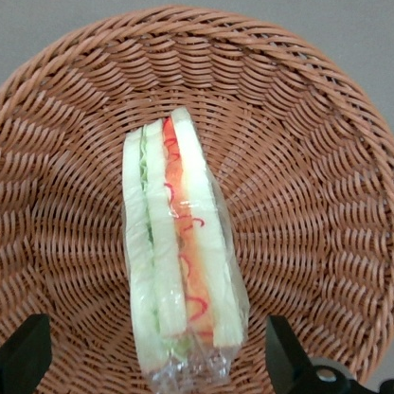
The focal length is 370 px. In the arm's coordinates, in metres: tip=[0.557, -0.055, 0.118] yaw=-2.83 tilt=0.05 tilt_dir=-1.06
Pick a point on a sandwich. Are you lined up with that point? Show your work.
Sandwich: pixel (181, 255)
Where the gripper would land: (161, 321)
Offset right in the picture ≈ 0.009 m
Offset up in the picture ≈ 0.027 m
Picture right, in the arm's axes = (cos(yaw), sin(yaw)) = (cos(-2.83), sin(-2.83)) = (-0.952, -0.307)
Picture up, in the arm's axes = (-sin(yaw), cos(yaw)) = (0.307, -0.952)
Move = offset right * picture right + offset up * picture up = 0.009 * (-0.952, -0.307) + 0.027 * (0.307, -0.952) = (0.000, -0.028) m
New position = tip + move = (0.557, -0.055) + (0.000, -0.028) = (0.557, -0.083) m
Length of the move = sqrt(0.000^2 + (-0.028)^2) = 0.028 m
Lined up (within 0.02 m)? 0.028 >= 0.02, so no
